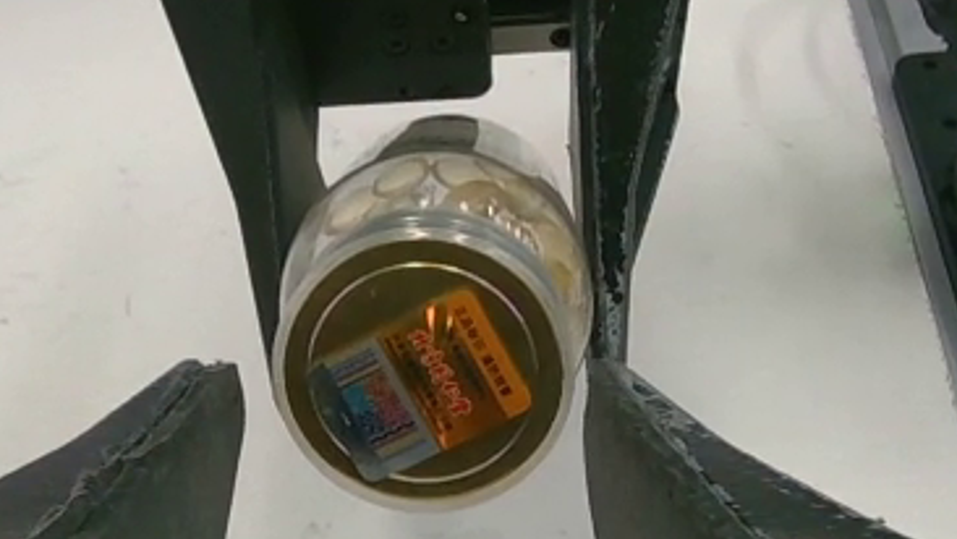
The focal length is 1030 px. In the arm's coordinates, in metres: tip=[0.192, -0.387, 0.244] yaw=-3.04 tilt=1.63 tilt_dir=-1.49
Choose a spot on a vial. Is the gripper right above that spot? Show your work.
Vial: pixel (437, 278)
Spot straight below the gripper: (407, 388)
Gap right in the image ≈ 0.009 m
Gap up in the image ≈ -0.001 m
Image right, in the arm's axes = (cos(yaw), sin(yaw)) = (cos(-3.04), sin(-3.04)) = (-0.995, -0.101)
Image up, in the arm's axes = (-sin(yaw), cos(yaw)) = (0.101, -0.995)
Move = gap right × image right + gap up × image up = 0.009 × (-0.995, -0.101) + (-0.001) × (0.101, -0.995) = (-0.009, 0.000) m
Target = tip + move = (0.192, -0.387) + (-0.009, 0.000) = (0.183, -0.387) m
Length of the move = √((-0.009)² + 0.000²) = 0.009 m
Lined up (within 0.02 m)? 0.009 < 0.02, so yes
